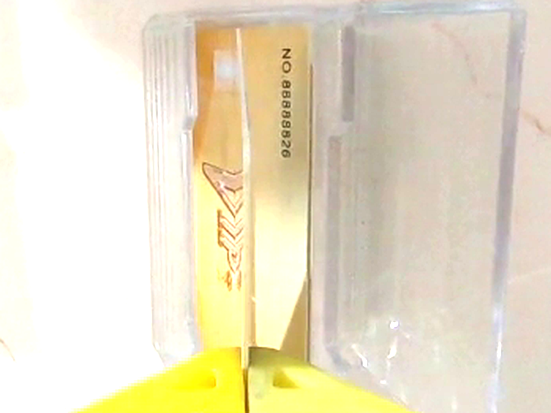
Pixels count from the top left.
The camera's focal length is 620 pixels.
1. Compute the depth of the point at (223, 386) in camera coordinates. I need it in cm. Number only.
7.9
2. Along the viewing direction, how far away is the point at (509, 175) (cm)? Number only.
18.8
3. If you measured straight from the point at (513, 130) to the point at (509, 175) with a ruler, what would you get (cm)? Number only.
1.4
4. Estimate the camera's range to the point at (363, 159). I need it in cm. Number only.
18.6
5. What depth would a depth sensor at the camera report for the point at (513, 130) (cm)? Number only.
18.5
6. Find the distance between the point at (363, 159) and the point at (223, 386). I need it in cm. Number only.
11.7
